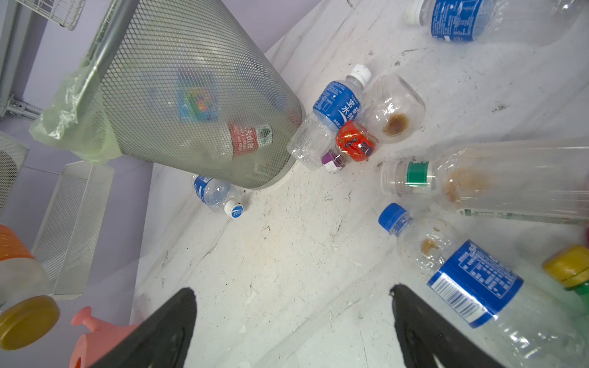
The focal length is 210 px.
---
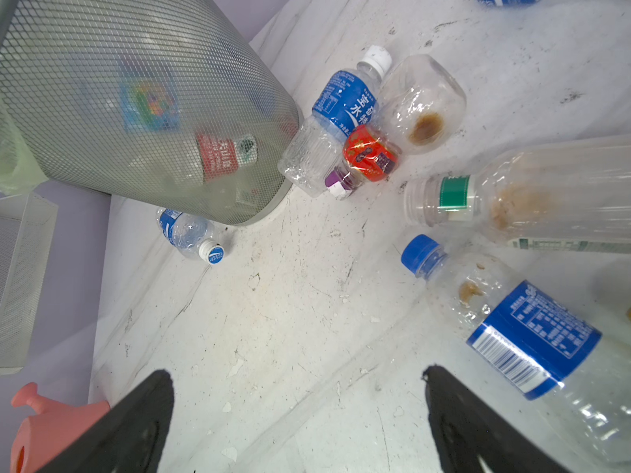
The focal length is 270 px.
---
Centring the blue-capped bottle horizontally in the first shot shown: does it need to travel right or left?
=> left
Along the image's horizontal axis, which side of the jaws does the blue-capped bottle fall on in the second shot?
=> left
